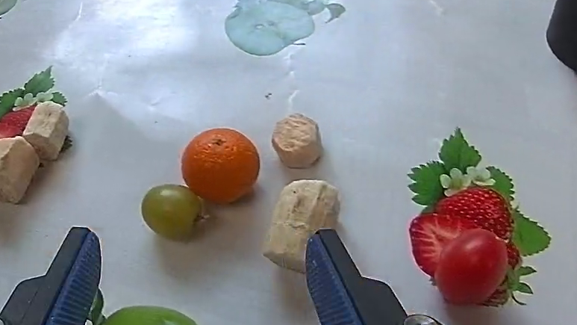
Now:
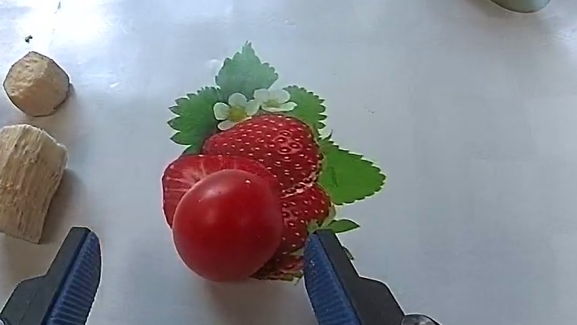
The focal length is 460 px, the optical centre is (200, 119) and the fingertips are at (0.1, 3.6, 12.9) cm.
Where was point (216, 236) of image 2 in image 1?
[475, 276]
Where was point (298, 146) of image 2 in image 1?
[498, 212]
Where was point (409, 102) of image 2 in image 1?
[565, 186]
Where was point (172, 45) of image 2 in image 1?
[397, 121]
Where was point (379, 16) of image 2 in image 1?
[545, 116]
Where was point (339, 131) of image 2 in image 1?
[523, 203]
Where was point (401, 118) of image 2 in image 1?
[562, 198]
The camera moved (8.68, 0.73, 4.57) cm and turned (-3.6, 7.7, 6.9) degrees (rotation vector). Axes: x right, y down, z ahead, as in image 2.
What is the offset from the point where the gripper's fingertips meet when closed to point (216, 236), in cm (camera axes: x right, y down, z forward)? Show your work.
In image 1: (475, 276)
Lens distortion: too large to triangulate
Estimated depth: about 11.7 cm
Right of the camera = (x - centre x) * depth / focal length = (216 - 200) * 11.7 / 460 = 0.4 cm
Down from the camera = (y - centre y) * depth / focal length = (236 - 119) * 11.7 / 460 = 3.0 cm
Offset = (right, down, depth) - fingertips = (0.4, 3.0, 11.7) - (0.1, 3.6, 12.9) = (0.3, -0.6, -1.2) cm
Between the fingers? yes
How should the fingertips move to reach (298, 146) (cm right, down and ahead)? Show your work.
In image 1: (498, 212)
Lens distortion: too large to triangulate
Estimated depth: about 15.9 cm
Right of the camera = (x - centre x) * depth / focal length = (298 - 200) * 15.9 / 460 = 3.4 cm
Down from the camera = (y - centre y) * depth / focal length = (146 - 119) * 15.9 / 460 = 0.9 cm
Offset = (right, down, depth) - fingertips = (3.4, 0.9, 15.9) - (0.1, 3.6, 12.9) = (3.3, -2.7, 3.0) cm
Between the fingers? no
